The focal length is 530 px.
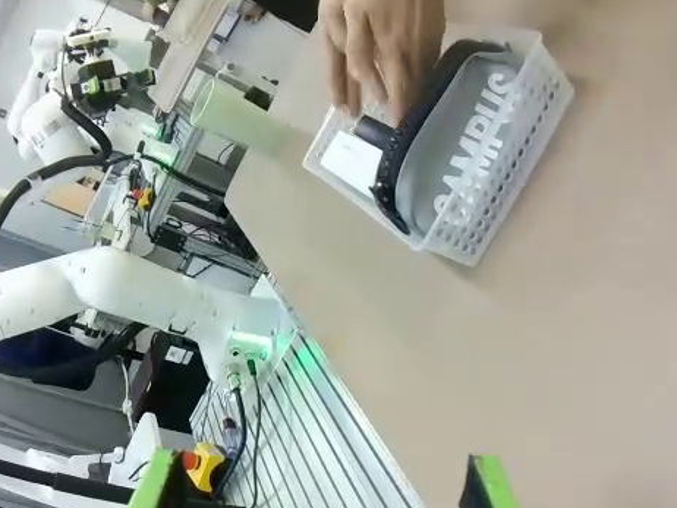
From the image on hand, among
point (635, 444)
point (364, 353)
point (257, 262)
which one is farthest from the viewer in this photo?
point (257, 262)

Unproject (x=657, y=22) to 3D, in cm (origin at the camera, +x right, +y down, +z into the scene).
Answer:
(28.4, -20.9, 38.3)

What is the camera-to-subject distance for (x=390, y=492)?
0.629 meters

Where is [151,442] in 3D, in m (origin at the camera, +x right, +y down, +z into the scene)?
(-0.397, 0.402, 1.038)

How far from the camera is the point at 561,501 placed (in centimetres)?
32.0

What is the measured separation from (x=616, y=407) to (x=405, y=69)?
0.327m

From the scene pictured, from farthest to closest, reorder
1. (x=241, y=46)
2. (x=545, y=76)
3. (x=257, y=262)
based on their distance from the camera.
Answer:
(x=241, y=46), (x=257, y=262), (x=545, y=76)

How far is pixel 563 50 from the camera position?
471mm

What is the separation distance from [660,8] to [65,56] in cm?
92.6

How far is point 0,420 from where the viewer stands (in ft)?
8.930

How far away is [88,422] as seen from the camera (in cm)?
316.1

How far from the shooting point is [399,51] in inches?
17.68

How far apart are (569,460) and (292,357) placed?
25.40 inches

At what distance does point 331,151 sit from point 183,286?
430 mm

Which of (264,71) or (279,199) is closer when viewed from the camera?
(279,199)

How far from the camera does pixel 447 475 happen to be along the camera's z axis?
0.409 metres

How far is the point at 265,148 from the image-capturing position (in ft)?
3.176

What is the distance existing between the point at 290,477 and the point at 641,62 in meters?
0.747

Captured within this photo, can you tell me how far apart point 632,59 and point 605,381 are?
10.90 inches

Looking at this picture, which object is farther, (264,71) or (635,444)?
(264,71)

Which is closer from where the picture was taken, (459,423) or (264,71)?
(459,423)

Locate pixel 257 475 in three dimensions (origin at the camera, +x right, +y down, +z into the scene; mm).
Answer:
(-140, 389, 873)

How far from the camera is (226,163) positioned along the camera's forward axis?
8.164 ft
